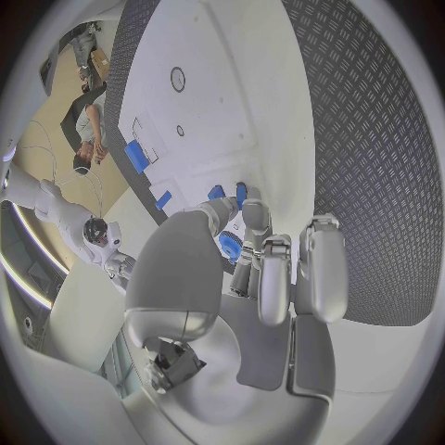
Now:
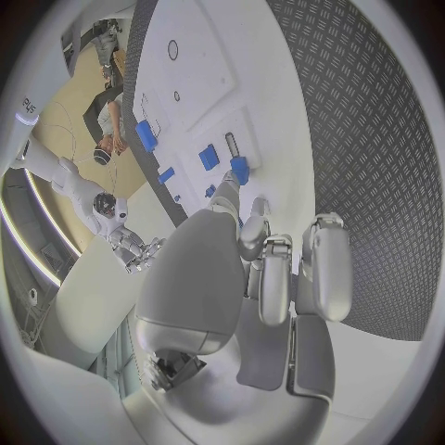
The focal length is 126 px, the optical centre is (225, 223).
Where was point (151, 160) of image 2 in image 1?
[140, 176]
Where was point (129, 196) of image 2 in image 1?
[112, 204]
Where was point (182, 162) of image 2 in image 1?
[181, 189]
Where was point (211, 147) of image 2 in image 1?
[219, 188]
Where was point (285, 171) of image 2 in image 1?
[289, 217]
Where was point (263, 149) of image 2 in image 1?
[272, 199]
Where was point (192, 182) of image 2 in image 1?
[191, 206]
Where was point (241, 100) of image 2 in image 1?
[257, 156]
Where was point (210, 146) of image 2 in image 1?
[218, 186]
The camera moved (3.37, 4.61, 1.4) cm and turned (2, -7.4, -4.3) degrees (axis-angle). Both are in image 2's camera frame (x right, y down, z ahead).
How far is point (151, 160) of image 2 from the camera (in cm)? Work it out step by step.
Match in image 1: (140, 176)
Lens distortion: too large to triangulate
Estimated depth ≈ 38.1 cm
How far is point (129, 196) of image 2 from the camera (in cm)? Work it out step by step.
Match in image 1: (112, 204)
Lens distortion: too large to triangulate
Estimated depth ≈ 116.9 cm
